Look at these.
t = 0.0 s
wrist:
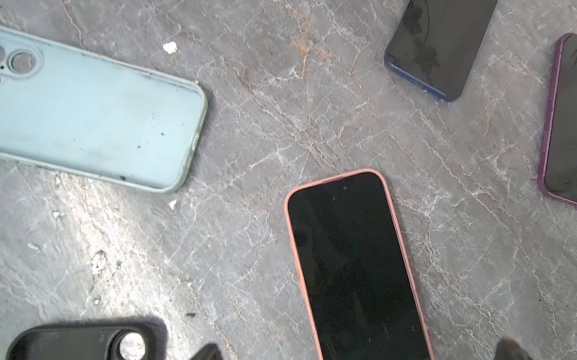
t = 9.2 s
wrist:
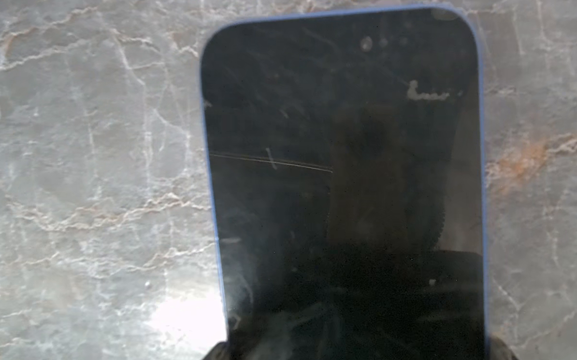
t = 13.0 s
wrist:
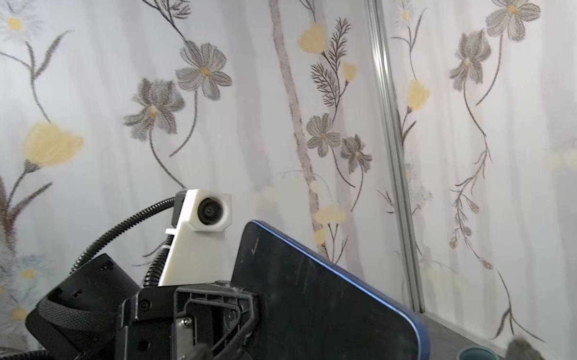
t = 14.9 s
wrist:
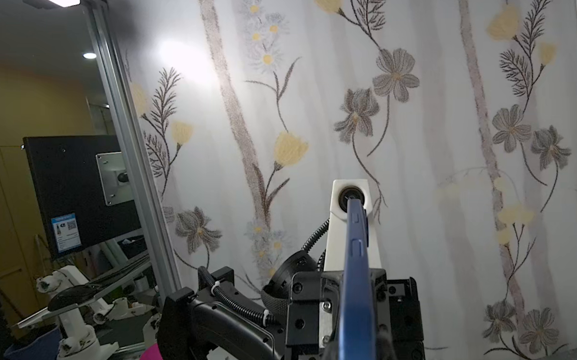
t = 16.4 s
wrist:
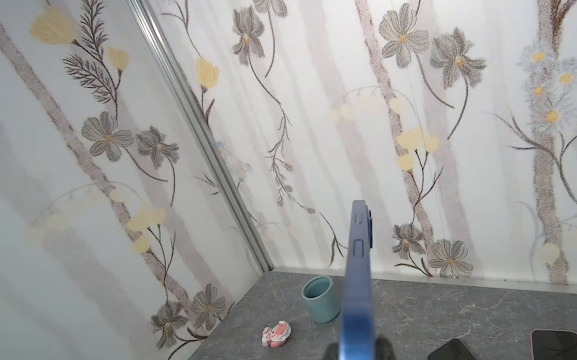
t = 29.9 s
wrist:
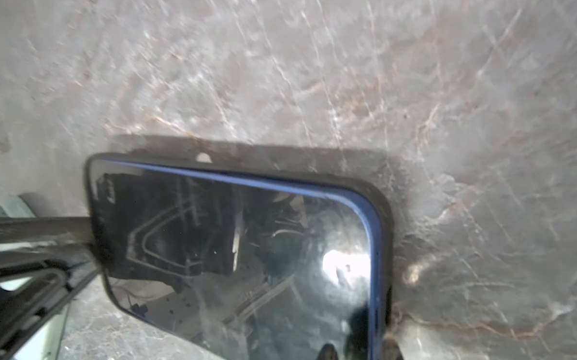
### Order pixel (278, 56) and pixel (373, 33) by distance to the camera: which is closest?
Pixel (373, 33) is nearer the lens.

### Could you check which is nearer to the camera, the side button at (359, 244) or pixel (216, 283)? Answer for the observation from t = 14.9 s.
The nearer one is the side button at (359, 244).

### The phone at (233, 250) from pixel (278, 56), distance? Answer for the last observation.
Roughly 6.5 cm.

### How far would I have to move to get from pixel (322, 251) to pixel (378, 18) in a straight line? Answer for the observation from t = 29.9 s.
Close to 6.6 cm.

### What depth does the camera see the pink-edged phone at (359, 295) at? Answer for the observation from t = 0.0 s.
It's 22.2 cm away.

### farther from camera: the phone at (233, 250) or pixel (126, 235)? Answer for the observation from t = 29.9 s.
Probably pixel (126, 235).

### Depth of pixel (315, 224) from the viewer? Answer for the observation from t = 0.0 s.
Looks like 22.7 cm.

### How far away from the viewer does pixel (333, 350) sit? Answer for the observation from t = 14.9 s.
Around 8.6 cm.

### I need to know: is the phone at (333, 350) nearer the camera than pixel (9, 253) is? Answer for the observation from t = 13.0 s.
yes

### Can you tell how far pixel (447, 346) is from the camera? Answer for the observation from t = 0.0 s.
The camera is 22.0 cm from pixel (447, 346).

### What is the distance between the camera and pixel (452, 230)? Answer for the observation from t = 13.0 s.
Maybe 76.3 cm.

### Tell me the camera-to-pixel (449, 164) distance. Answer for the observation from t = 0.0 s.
Roughly 24.1 cm.

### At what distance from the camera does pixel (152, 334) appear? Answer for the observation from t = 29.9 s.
It's roughly 19.7 cm from the lens.

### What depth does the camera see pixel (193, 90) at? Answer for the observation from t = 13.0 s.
I'd estimate 72.4 cm.

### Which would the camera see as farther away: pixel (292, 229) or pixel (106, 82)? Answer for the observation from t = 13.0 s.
Pixel (292, 229) is the more distant one.

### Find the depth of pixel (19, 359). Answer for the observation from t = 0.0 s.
22.4 cm, roughly.

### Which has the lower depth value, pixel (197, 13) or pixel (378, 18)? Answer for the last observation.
Should be pixel (378, 18).

